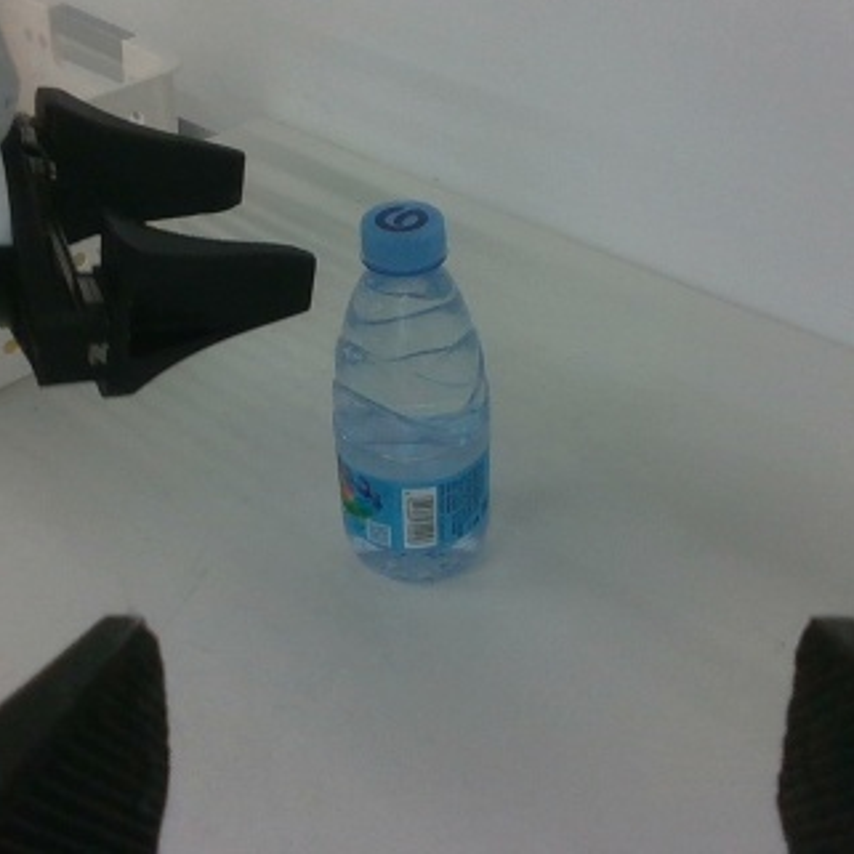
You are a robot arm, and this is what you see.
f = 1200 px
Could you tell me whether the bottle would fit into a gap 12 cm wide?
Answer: yep
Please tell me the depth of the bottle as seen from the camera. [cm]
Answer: 43.8
